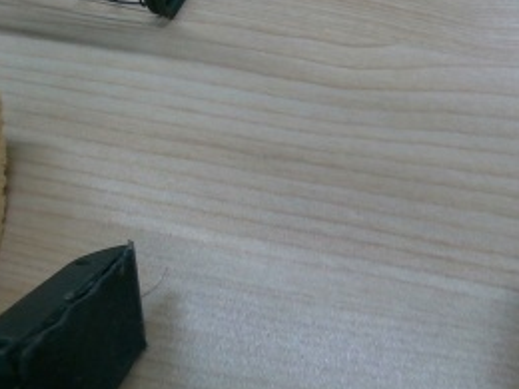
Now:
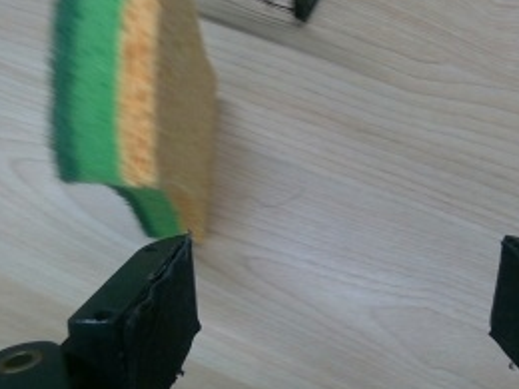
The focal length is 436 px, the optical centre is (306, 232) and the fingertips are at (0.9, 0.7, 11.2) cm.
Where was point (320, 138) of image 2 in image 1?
[198, 180]
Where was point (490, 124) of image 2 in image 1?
[486, 118]
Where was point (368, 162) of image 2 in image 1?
[286, 208]
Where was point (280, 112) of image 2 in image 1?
[129, 148]
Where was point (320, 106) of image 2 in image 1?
[197, 130]
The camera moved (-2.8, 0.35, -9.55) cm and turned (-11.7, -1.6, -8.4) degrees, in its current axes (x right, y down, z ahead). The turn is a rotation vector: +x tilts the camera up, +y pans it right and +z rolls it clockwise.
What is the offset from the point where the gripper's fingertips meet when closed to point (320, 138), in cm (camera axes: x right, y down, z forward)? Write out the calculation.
Match in image 1: (198, 180)
Lens distortion: small
Corrected for the turn = (198, 180) rotated by (11.7, 1.6, 8.4) degrees = (222, 72)
Parallax in x = 222 − 320 = -98 px
Pixels from centre = 222 − 306 = -84 px
Depth = (focal length × move right − pixels from centre × move ahead) ÷ parallax = (436 × (-2.8) − (-84) × (-9.55)) ÷ (-98) = (-1220.8 − 802.2) ÷ (-98) = -2023 ÷ (-98) = 20.6 cm
Right of the camera = (x − centre x) × depth ÷ focal length = (320 − 306) × 20.6 ÷ 436 = 0.7 cm
Down from the camera = (y − centre y) × depth ÷ focal length = (138 − 232) × 20.6 ÷ 436 = -4.4 cm
From the fingertips = (right, down, depth) − fingertips = (0.7, -4.4, 20.6) − (0.9, 0.7, 11.2) = (-0.2, -5.1, 9.4) cm
If I closed now, would that point be between the fingertips? no
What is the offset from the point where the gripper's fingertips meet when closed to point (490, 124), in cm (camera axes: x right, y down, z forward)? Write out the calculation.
Match in image 1: (486, 118)
Lens distortion: small
Corrected for the turn = (486, 118) rotated by (11.7, 1.6, 8.4) degrees = (537, 46)
Parallax in y = 46 − 124 = -78 px
Pixels from centre = 46 − 232 = -186 px
Depth = (focal length × move down − pixels from centre × move ahead) ÷ parallax = (436 × 0.35 − (-186) × (-9.55)) ÷ (-78) = (152.6 − 1776.3) ÷ (-78) = -1623.7 ÷ (-78) = 20.8 cm
Right of the camera = (x − centre x) × depth ÷ focal length = (490 − 306) × 20.8 ÷ 436 = 8.8 cm
Down from the camera = (y − centre y) × depth ÷ focal length = (124 − 232) × 20.8 ÷ 436 = -5.2 cm
From the fingertips = (right, down, depth) − fingertips = (8.8, -5.2, 20.8) − (0.9, 0.7, 11.2) = (7.9, -5.9, 9.6) cm
If I closed now, would that point be between the fingertips? no
